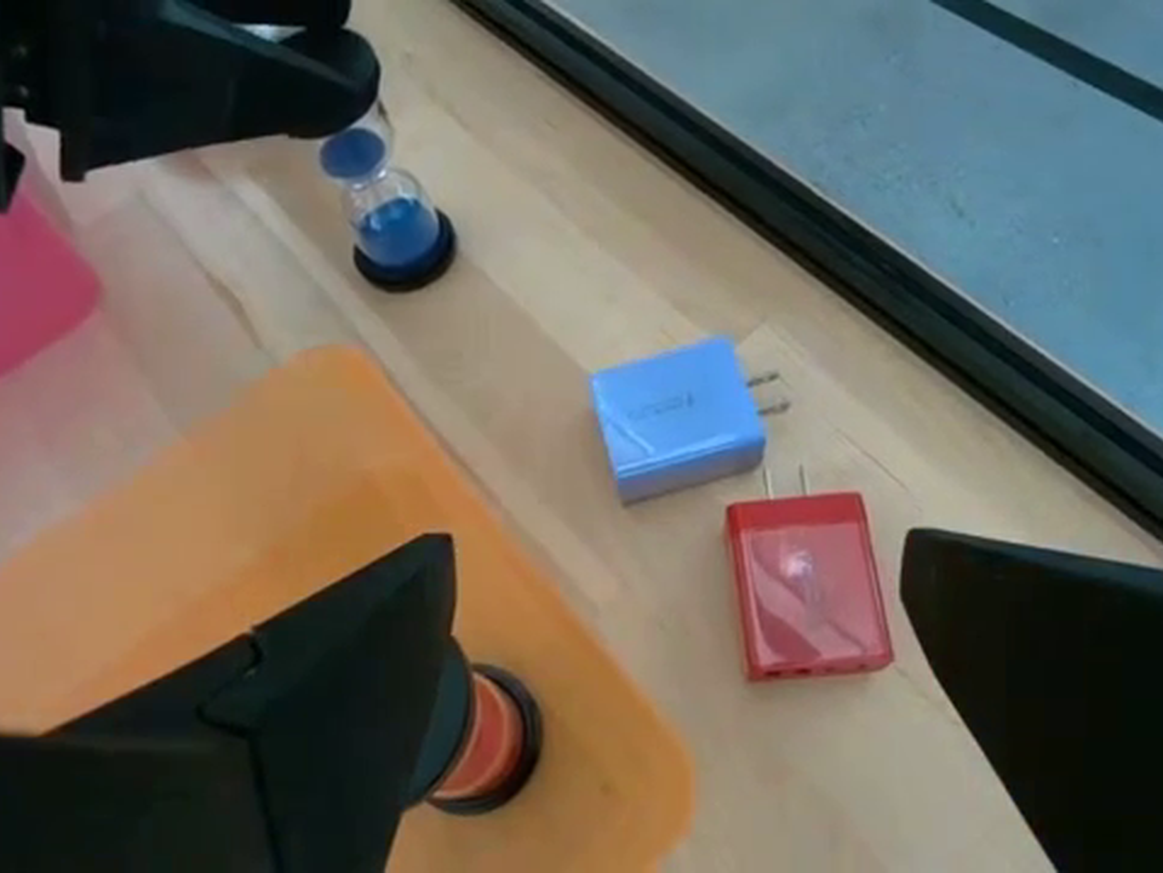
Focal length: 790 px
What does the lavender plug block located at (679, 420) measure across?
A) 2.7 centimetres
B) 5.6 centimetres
B

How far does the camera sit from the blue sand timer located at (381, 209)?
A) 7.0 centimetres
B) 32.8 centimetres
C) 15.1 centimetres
B

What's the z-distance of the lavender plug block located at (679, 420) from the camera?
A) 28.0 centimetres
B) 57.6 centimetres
A

